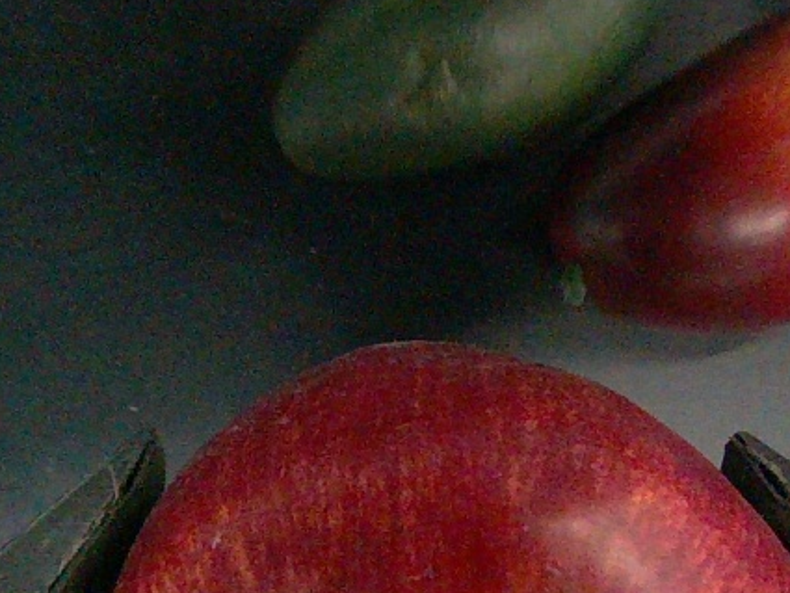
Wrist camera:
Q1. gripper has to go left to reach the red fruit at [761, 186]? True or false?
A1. false

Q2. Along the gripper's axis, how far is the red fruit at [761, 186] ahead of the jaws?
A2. 67 mm

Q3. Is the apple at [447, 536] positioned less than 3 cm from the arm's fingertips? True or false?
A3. false

